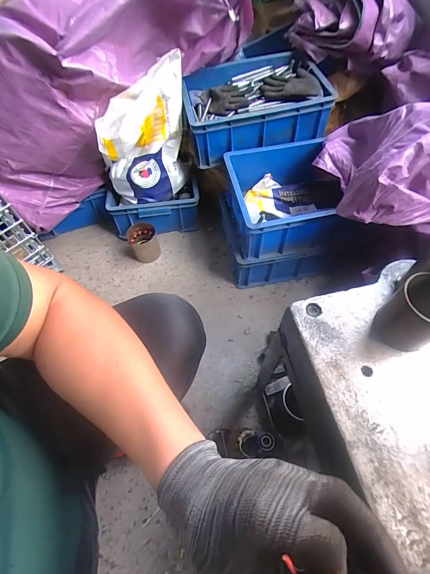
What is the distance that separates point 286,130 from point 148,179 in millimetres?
419

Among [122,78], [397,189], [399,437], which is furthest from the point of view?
[122,78]

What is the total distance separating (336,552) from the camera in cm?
18.3

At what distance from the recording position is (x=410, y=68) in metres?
0.788

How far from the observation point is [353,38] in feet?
2.570

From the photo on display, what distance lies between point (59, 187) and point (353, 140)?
2.760 feet

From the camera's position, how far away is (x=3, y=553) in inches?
9.83

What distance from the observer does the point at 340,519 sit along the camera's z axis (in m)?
0.200

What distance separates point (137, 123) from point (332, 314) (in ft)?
2.159

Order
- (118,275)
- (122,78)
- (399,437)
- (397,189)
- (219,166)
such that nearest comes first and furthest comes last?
(399,437), (397,189), (122,78), (219,166), (118,275)

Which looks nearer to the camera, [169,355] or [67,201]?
[169,355]

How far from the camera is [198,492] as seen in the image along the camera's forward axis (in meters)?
0.239

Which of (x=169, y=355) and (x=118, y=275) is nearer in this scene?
(x=169, y=355)

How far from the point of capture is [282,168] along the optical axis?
3.014 feet

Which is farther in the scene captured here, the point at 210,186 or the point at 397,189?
the point at 210,186

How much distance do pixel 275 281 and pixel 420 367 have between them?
0.589 meters

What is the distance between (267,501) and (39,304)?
0.273 meters

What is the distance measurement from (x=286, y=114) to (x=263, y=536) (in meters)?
0.878

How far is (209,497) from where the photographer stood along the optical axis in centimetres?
23.1

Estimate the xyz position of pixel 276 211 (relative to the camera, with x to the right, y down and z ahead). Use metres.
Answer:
(0.185, -0.228, 0.930)

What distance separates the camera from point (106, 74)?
2.357 ft

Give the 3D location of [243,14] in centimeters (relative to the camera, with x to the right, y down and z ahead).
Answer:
(7.0, -67.6, 76.4)

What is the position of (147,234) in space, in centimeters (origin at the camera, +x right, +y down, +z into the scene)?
(-22.4, -17.4, 102.4)
